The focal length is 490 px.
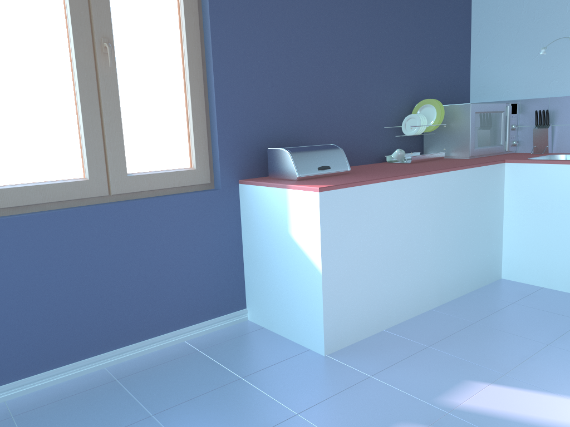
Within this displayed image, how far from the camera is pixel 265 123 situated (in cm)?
258

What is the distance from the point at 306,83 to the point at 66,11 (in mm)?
1247

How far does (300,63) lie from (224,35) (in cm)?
49

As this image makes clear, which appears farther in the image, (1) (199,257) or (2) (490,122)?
(2) (490,122)

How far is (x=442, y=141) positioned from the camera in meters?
3.29

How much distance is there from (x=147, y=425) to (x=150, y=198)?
0.97 m

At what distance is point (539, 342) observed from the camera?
2.21 m

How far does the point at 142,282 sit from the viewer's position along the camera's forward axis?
7.36 ft

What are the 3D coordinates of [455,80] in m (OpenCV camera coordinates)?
(1.25, -0.98, 3.61)

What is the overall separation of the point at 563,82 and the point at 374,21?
1.33 m

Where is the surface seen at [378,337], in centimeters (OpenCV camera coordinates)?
(45, 59, 234)

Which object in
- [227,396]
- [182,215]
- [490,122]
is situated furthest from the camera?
[490,122]

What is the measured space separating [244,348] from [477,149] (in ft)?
6.53

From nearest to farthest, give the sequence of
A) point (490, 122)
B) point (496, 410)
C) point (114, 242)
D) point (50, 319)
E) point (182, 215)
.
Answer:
point (496, 410) → point (50, 319) → point (114, 242) → point (182, 215) → point (490, 122)

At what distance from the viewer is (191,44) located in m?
2.32

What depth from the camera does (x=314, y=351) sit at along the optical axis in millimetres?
2227

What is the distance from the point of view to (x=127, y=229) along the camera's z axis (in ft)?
7.12

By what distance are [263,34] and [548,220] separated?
6.30 ft

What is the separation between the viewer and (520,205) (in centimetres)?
296

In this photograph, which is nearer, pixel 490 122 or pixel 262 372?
pixel 262 372

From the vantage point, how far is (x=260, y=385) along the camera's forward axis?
1.96m

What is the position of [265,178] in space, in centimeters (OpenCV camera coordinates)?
(-10, -18, 252)

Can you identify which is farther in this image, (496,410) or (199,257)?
(199,257)
